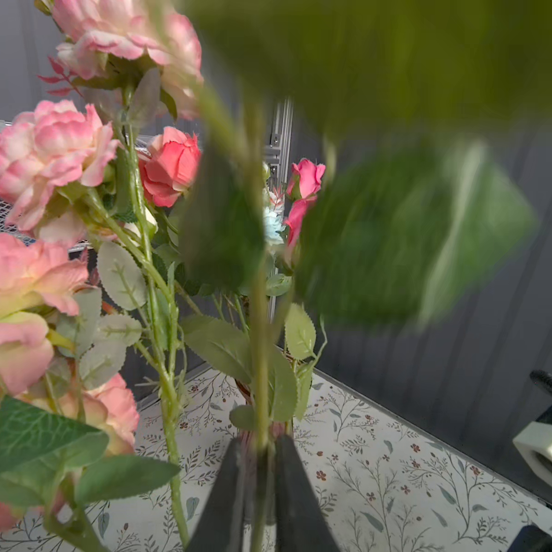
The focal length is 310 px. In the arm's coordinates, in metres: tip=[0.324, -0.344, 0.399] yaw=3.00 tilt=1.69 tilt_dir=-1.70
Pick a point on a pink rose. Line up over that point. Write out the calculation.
Pink rose: at (57, 146)
Going straight down, the gripper lands at: (256, 455)
Offset right in the picture ≈ -0.091 m
Offset up in the picture ≈ 0.075 m
Picture right, in the arm's axes = (cos(yaw), sin(yaw)) = (cos(3.00), sin(3.00)) = (-0.990, 0.141)
Picture up, in the arm's axes = (-sin(yaw), cos(yaw)) = (-0.141, -0.990)
Move = offset right × picture right + offset up × picture up = -0.091 × (-0.990, 0.141) + 0.075 × (-0.141, -0.990) = (0.080, -0.087) m
Target = tip + move = (0.324, -0.344) + (0.080, -0.087) = (0.404, -0.431) m
Distance to move = √(0.080² + (-0.087)²) = 0.118 m
Lined up already (within 0.02 m)? 0.118 ≥ 0.02, so no
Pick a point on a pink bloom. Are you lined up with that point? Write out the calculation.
Pink bloom: at (306, 171)
Going straight down, the gripper lands at: (256, 455)
Offset right in the picture ≈ 0.066 m
Offset up in the picture ≈ 0.380 m
Picture right, in the arm's axes = (cos(yaw), sin(yaw)) = (cos(3.00), sin(3.00)) = (-0.990, 0.141)
Picture up, in the arm's axes = (-sin(yaw), cos(yaw)) = (-0.141, -0.990)
Move = offset right × picture right + offset up × picture up = 0.066 × (-0.990, 0.141) + 0.380 × (-0.141, -0.990) = (-0.119, -0.367) m
Target = tip + move = (0.324, -0.344) + (-0.119, -0.367) = (0.205, -0.711) m
Distance to move = √((-0.119)² + (-0.367)²) = 0.386 m
Lined up (within 0.02 m)? 0.386 ≥ 0.02, so no
